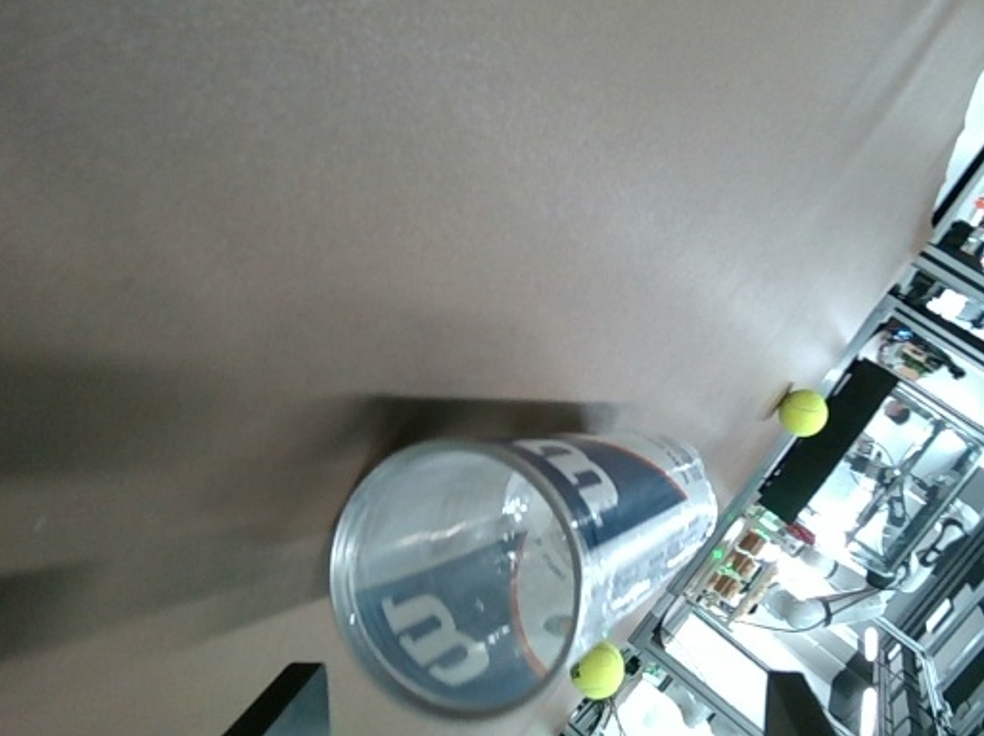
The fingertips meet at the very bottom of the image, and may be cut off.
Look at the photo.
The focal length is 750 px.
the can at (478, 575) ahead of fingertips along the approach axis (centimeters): 8.5
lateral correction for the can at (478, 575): left
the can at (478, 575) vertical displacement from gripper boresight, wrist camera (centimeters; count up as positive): 0.6
